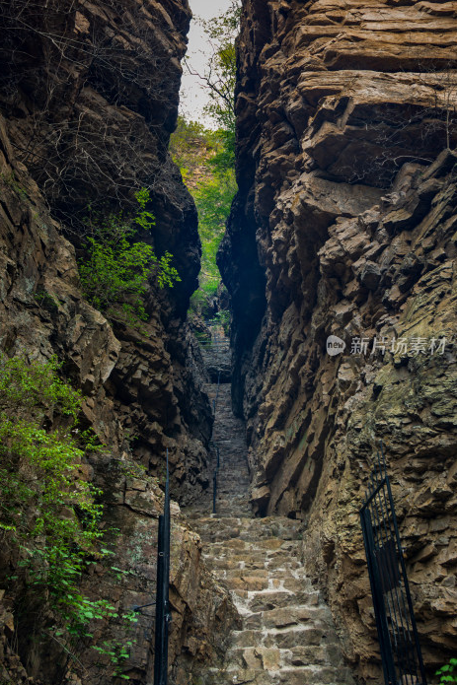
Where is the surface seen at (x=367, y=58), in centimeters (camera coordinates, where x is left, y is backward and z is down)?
(-270, -911, -553)

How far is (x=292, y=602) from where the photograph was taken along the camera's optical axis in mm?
6173

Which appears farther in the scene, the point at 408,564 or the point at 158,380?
the point at 158,380

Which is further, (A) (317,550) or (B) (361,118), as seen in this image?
(B) (361,118)

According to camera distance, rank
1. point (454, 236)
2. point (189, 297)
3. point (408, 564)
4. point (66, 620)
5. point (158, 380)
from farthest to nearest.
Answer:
point (189, 297)
point (158, 380)
point (454, 236)
point (408, 564)
point (66, 620)

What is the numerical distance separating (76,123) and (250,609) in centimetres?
859

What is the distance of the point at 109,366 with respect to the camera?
654cm

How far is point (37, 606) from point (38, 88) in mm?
7554

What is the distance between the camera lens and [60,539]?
359 cm

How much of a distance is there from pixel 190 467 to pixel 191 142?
1458 centimetres

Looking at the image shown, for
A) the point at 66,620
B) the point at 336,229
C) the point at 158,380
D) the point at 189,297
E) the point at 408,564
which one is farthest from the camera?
the point at 189,297

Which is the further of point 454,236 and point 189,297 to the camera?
point 189,297

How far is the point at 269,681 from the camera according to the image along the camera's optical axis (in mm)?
4882

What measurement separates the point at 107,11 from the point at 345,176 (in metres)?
5.84

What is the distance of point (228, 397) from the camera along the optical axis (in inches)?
796

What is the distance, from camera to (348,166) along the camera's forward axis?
29.5ft

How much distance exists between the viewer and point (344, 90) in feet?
29.2

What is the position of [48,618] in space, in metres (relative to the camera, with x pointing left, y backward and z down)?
(1.35, -3.45, 2.08)

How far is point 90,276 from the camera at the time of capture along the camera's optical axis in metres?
8.55

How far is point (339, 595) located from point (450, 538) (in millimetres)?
1901

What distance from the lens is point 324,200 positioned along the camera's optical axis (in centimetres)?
890

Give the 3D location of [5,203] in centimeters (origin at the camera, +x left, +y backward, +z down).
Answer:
(260, -536, -162)

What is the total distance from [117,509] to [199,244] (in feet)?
36.1
